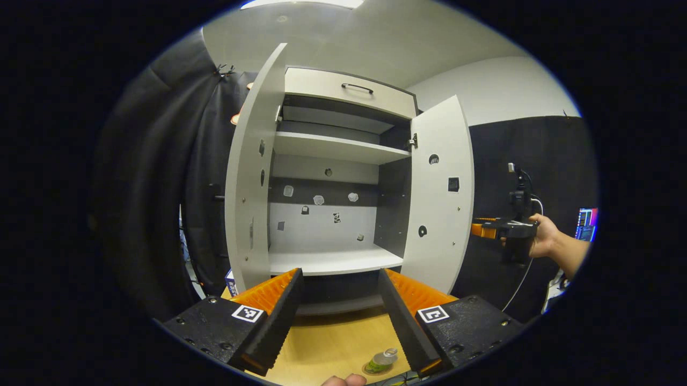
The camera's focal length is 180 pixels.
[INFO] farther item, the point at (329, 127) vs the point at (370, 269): The point at (329, 127).
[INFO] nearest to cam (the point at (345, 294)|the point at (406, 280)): The point at (406, 280).
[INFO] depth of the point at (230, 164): 16.5 cm.
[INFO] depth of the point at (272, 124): 34.5 cm.
